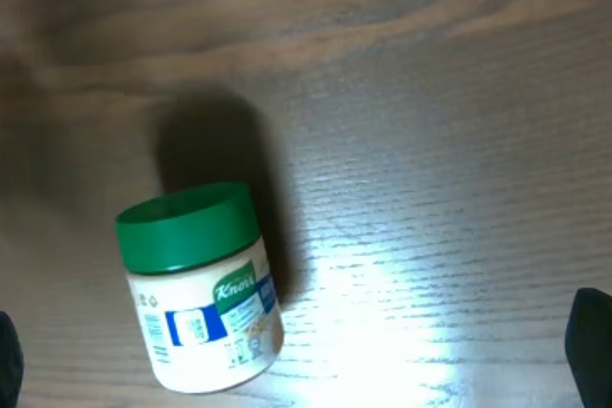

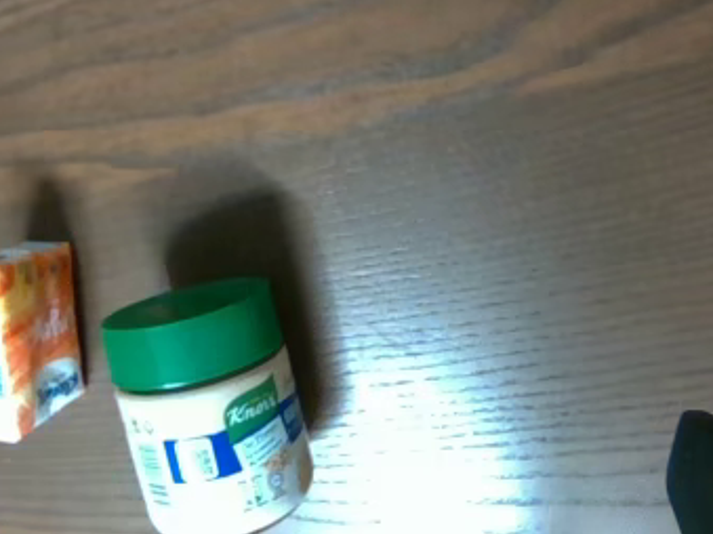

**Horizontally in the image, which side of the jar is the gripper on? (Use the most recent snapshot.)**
Right.

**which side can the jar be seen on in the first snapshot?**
Left.

